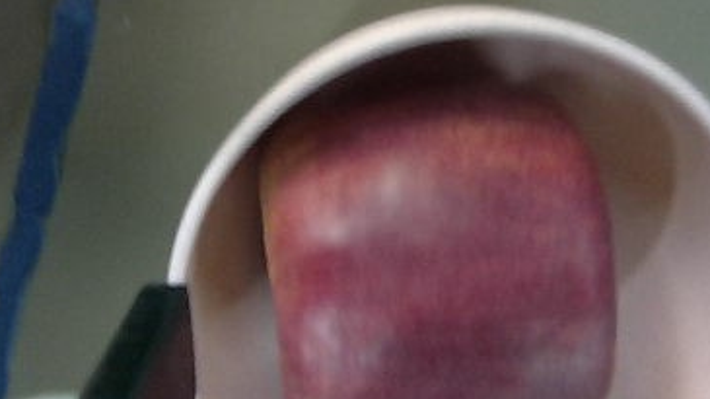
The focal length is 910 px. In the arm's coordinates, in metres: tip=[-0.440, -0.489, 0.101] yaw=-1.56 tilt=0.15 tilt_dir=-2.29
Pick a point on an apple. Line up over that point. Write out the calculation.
Apple: at (434, 218)
Spot straight below the gripper: (461, 304)
Offset right in the image ~ -0.005 m
Offset up in the image ~ 0.015 m
Image right, in the arm's axes = (cos(yaw), sin(yaw)) = (cos(-1.56), sin(-1.56)) = (0.011, -1.000)
Image up, in the arm's axes = (-sin(yaw), cos(yaw)) = (1.000, 0.011)
Move = offset right * image right + offset up * image up = -0.005 * (0.011, -1.000) + 0.015 * (1.000, 0.011) = (0.015, 0.005) m
Target = tip + move = (-0.440, -0.489) + (0.015, 0.005) = (-0.425, -0.484) m
Distance to move = sqrt(0.015**2 + 0.005**2) = 0.016 m
Lined up before moving (within 0.02 m)? 0.016 < 0.02, so yes
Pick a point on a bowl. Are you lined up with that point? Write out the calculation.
Bowl: at (677, 174)
Spot straight below the gripper: (461, 304)
Offset right in the image ~ 0.051 m
Offset up in the image ~ 0.007 m
Image right, in the arm's axes = (cos(yaw), sin(yaw)) = (cos(-1.56), sin(-1.56)) = (0.011, -1.000)
Image up, in the arm's axes = (-sin(yaw), cos(yaw)) = (1.000, 0.011)
Move = offset right * image right + offset up * image up = 0.051 * (0.011, -1.000) + 0.007 * (1.000, 0.011) = (0.008, -0.051) m
Target = tip + move = (-0.440, -0.489) + (0.008, -0.051) = (-0.432, -0.540) m
Distance to move = sqrt(0.008**2 + (-0.051)**2) = 0.052 m
Lined up (within 0.02 m)? 0.052 >= 0.02, so no
